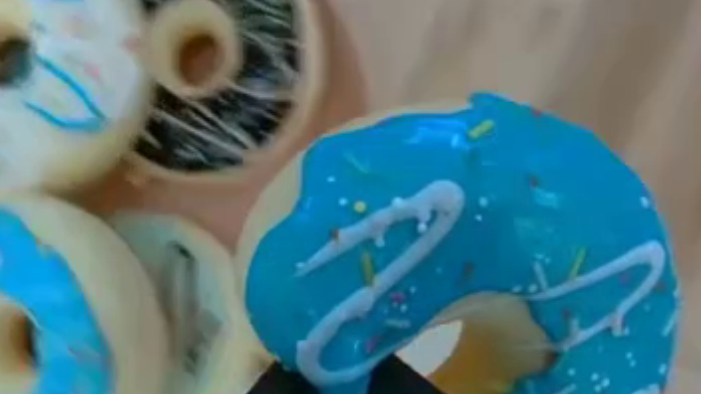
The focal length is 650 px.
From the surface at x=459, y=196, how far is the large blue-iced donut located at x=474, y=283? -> I'd say 0.013 metres.
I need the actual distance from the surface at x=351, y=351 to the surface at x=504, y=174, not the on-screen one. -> About 0.032 metres.
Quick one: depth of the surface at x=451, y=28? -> About 0.248 metres from the camera.
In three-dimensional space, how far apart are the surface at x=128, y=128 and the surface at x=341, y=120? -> It's about 0.075 metres.
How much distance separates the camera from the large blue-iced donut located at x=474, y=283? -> Somewhere near 0.090 metres.
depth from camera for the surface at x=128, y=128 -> Roughly 0.181 metres from the viewpoint.
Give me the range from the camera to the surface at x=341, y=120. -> About 0.226 metres.
